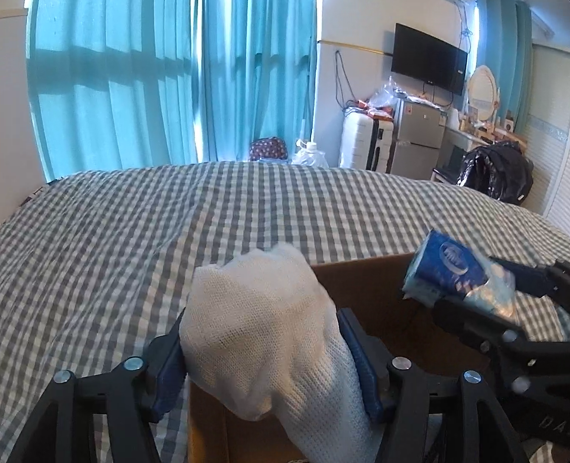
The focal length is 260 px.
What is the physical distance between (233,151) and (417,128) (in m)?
1.503

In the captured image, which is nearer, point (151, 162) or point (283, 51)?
point (151, 162)

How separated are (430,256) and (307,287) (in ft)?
0.256

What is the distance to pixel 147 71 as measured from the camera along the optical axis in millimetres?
957

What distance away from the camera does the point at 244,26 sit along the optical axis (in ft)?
5.158

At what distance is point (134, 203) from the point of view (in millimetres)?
395

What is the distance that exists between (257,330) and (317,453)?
5.3 cm

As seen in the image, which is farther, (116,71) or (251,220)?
(116,71)

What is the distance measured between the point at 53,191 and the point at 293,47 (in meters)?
1.974

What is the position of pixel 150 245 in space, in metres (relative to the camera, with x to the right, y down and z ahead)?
(-0.178, 0.017, 0.314)

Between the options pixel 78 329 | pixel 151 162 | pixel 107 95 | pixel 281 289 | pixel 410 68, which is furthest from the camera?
pixel 410 68

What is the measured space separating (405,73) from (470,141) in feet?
2.373

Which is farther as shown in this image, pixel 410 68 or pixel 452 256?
pixel 410 68

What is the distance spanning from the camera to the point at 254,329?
80 mm

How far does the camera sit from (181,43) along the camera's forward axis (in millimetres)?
1311

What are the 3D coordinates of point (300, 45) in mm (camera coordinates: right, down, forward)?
(151, -1486, 1702)

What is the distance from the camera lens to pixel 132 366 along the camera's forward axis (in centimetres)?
6.4

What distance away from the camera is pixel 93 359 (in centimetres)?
17.5

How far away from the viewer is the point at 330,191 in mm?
422

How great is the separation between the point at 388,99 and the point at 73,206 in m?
1.920

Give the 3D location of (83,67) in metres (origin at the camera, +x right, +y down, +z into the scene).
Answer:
(-0.664, -0.577, 0.552)

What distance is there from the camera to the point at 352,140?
1.685 meters

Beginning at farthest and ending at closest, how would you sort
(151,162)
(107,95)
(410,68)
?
(410,68) > (151,162) > (107,95)
